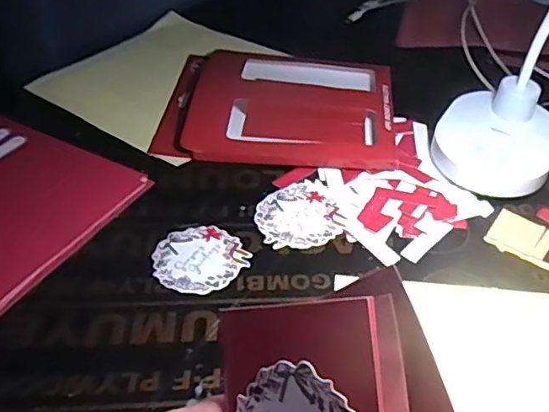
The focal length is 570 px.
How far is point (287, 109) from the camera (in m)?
0.602
